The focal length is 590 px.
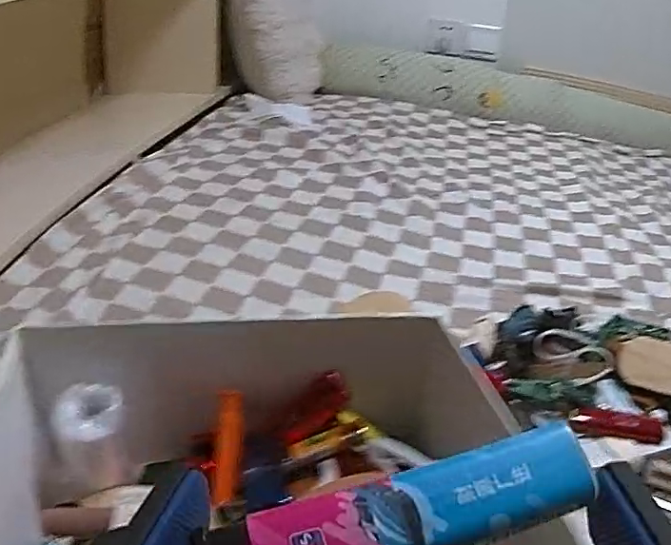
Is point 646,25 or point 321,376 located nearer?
point 321,376

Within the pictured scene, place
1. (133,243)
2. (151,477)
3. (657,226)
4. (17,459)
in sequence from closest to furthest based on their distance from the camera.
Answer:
1. (17,459)
2. (151,477)
3. (133,243)
4. (657,226)

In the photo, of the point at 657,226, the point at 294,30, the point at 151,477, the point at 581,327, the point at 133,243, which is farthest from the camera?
the point at 294,30

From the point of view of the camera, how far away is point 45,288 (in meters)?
0.53

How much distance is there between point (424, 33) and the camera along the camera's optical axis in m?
1.30

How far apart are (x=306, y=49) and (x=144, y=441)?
3.120 feet

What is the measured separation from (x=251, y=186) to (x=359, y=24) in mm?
725

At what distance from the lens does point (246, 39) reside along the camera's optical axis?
1.06m

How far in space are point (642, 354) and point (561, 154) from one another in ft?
2.26

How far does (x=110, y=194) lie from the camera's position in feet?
2.34

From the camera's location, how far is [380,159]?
3.080 ft

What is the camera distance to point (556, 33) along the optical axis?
123.4 cm

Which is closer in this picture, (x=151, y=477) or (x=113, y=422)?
(x=113, y=422)

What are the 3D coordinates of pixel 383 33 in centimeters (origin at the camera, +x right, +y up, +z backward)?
(10.3, 57.1, -131.4)

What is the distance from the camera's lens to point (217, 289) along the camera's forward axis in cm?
57.7

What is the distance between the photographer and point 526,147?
1.05 metres

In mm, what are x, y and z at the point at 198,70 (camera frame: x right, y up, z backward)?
(-272, 394, -1078)

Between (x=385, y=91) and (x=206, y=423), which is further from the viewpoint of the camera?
(x=385, y=91)

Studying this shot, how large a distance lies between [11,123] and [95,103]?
243 millimetres

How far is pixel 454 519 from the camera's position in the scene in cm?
9.8

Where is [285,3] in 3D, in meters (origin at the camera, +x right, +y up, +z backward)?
(-0.105, 0.516, -1.038)

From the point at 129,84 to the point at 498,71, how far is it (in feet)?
2.63

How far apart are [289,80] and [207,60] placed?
165 millimetres
